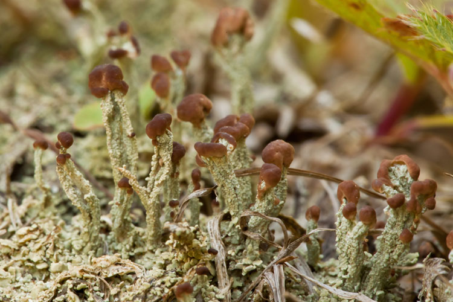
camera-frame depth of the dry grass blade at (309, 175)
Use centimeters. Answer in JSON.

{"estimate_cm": 5.7}

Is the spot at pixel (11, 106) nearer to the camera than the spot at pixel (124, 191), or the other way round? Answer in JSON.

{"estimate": "spot at pixel (124, 191)"}

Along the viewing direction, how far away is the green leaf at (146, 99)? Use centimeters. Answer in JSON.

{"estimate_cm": 7.1}

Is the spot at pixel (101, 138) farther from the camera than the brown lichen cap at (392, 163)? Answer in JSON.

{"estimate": true}

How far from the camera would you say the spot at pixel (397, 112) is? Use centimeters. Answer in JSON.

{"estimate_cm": 8.6}

